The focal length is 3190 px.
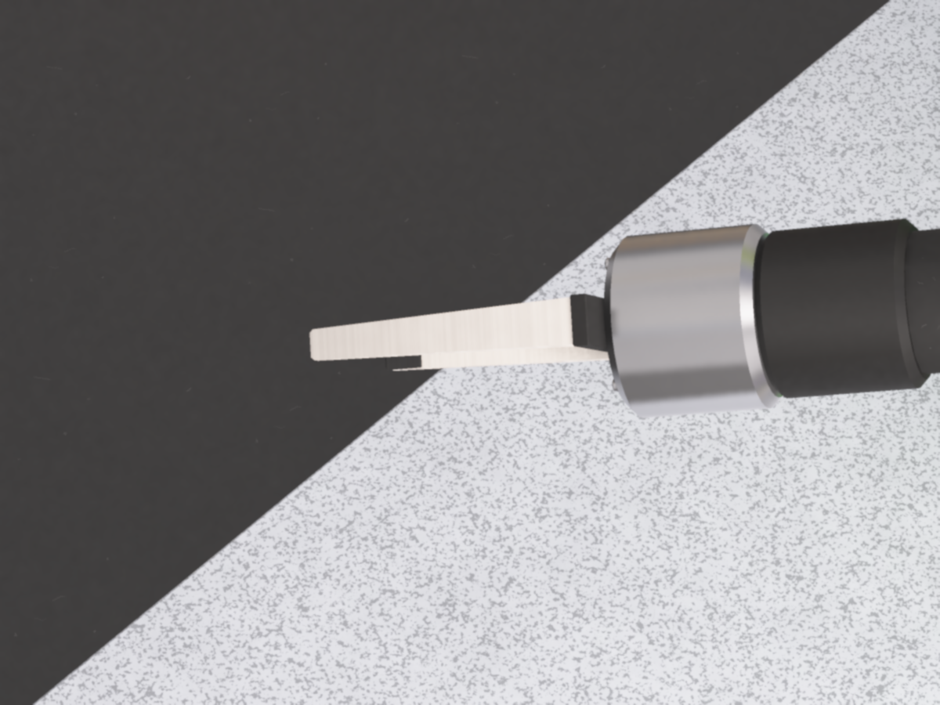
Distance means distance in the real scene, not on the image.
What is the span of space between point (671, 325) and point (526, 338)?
5.1 centimetres

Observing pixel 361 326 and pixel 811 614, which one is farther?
pixel 811 614

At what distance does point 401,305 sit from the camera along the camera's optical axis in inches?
103.57

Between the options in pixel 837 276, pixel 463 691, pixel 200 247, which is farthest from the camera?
pixel 200 247

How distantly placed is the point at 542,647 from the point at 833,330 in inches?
17.52

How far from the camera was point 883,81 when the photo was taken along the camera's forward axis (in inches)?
69.86

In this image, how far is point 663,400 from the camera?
3.697 feet

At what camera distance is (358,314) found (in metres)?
2.623

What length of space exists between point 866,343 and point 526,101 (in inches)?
67.72

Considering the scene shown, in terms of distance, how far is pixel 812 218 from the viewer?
1701 mm

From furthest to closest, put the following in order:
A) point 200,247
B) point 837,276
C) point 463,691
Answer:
point 200,247
point 463,691
point 837,276

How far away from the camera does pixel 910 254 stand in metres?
1.098

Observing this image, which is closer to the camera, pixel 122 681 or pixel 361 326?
pixel 361 326

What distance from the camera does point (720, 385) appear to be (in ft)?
3.659

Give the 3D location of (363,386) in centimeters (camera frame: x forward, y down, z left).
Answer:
(257.0, 2.7, 8.6)

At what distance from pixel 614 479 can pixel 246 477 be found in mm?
960

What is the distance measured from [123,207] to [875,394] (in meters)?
1.201

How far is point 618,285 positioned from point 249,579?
459 mm

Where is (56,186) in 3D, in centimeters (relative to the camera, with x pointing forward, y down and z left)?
(271.6, -14.1, 35.2)

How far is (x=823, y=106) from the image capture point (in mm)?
1760

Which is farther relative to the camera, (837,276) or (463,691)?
(463,691)

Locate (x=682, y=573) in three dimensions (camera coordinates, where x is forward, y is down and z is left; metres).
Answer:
(1.538, 0.107, -0.103)

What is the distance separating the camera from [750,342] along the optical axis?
1.105 metres
